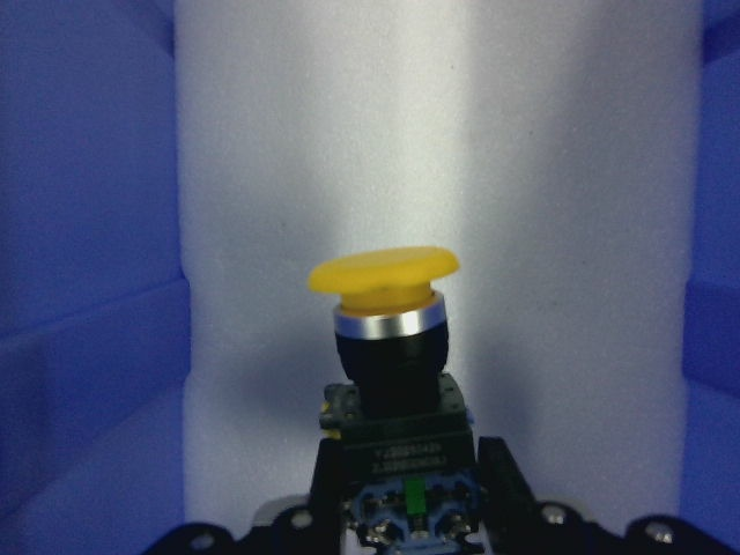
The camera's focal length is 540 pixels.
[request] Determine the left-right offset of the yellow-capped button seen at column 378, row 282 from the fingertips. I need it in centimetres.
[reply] left: 1.0 centimetres
